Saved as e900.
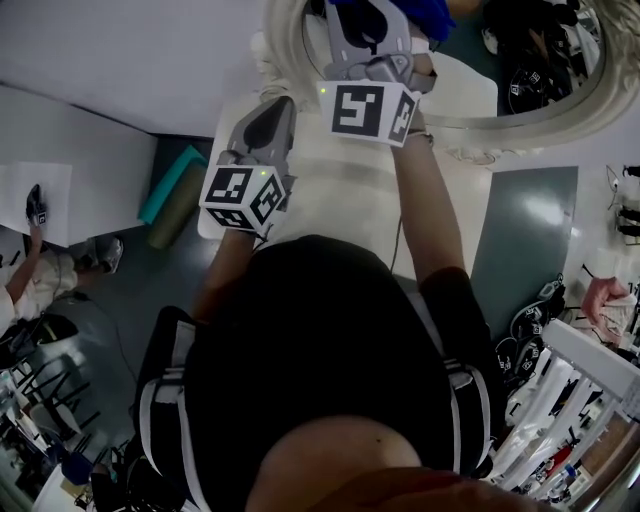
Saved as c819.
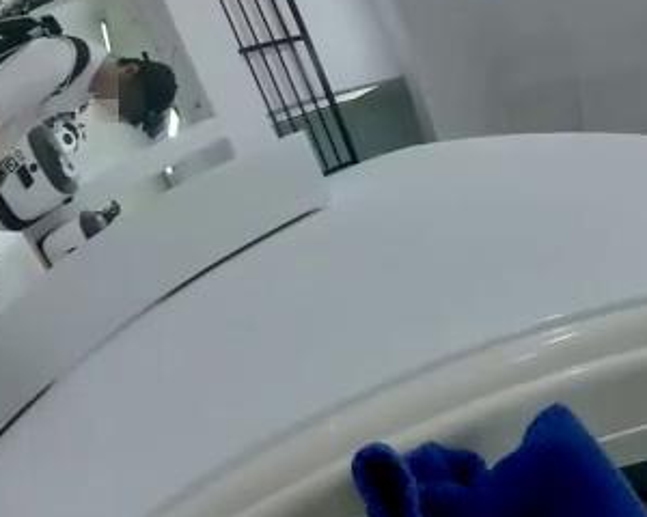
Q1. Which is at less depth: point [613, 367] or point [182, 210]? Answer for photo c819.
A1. point [613, 367]

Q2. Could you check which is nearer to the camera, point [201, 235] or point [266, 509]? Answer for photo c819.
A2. point [266, 509]

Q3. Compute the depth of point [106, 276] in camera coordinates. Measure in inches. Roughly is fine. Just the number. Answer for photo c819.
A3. 35

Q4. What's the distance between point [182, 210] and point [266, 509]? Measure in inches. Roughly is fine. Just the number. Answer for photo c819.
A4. 39

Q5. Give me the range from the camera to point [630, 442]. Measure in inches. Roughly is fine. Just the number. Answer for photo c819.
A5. 3

